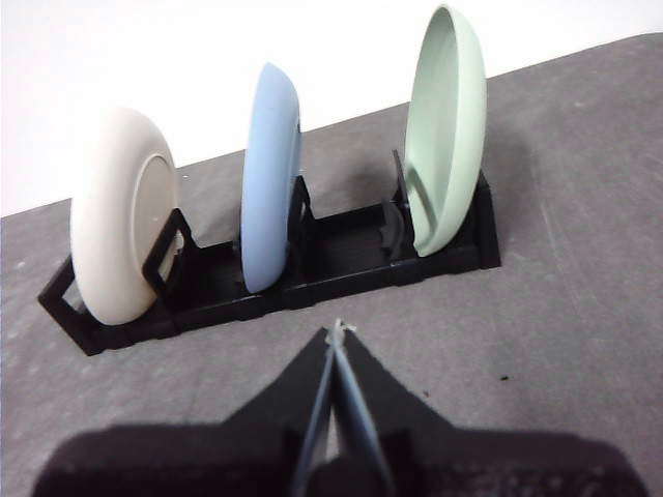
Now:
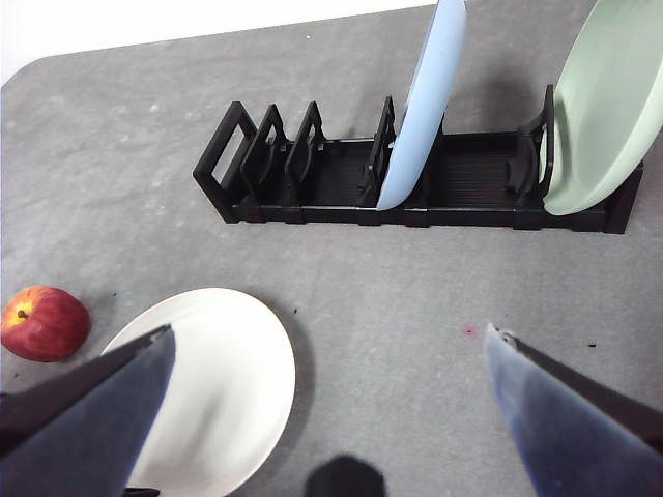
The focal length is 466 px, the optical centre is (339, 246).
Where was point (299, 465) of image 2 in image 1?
out of view
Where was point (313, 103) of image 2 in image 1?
[176, 210]
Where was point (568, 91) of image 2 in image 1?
[416, 159]
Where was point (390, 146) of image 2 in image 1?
hidden
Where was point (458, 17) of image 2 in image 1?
[284, 82]
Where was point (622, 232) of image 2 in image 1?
[500, 264]
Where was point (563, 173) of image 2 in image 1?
[429, 226]
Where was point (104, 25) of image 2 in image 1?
out of view
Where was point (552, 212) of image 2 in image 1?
[422, 255]
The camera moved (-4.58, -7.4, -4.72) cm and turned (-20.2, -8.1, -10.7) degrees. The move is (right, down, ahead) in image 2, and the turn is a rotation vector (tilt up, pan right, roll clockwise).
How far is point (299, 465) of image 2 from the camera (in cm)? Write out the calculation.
Same point in image 1: out of view, so can't triangulate
Estimated depth ≈ 35.7 cm
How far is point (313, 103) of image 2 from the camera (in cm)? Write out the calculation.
Same point in image 1: (176, 210)
Lens distortion: small
Corrected for the turn = (176, 210) rotated by (20.2, 8.1, 10.7) degrees = (260, 11)
Parallax in y = 11 − 103 = -92 px
Pixels from centre = 11 − 246 = -235 px
Depth = (focal length × move down − pixels from centre × move ahead) ÷ parallax = (466 × (-7.4) − (-235) × (-4.72)) ÷ (-92) = (-3448.4 − 1109.2) ÷ (-92) = -4557.6 ÷ (-92) = 49.5 cm
